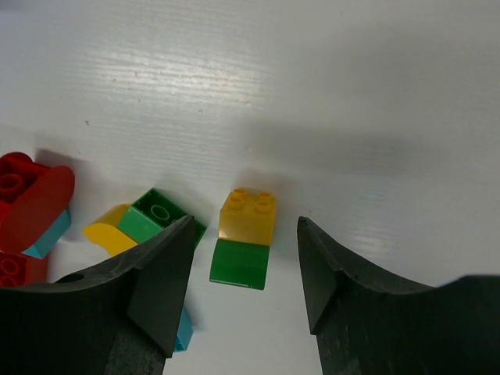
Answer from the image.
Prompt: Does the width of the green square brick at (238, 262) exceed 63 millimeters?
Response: no

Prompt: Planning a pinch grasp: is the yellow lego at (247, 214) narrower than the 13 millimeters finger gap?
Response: no

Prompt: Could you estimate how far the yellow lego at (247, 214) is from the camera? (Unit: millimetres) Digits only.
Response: 176

